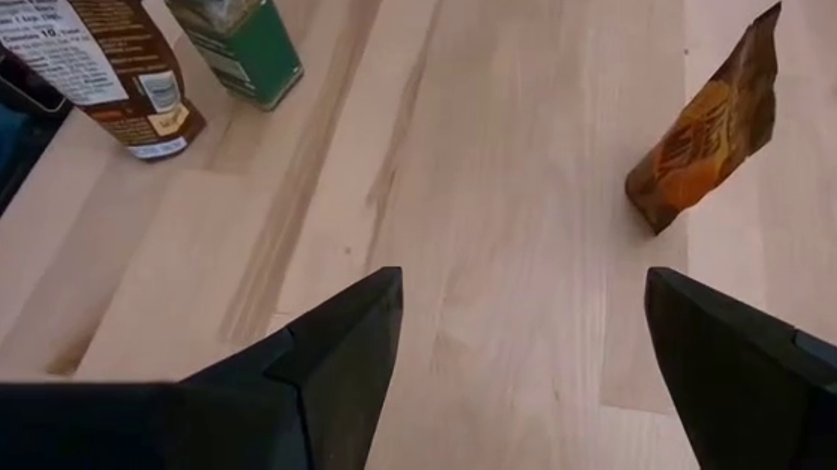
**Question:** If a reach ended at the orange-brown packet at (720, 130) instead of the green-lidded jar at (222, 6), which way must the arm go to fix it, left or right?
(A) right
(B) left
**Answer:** B

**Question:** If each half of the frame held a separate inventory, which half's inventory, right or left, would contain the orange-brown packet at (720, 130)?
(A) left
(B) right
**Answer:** B

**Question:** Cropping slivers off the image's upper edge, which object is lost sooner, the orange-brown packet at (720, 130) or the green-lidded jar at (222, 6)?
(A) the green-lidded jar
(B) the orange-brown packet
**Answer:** A

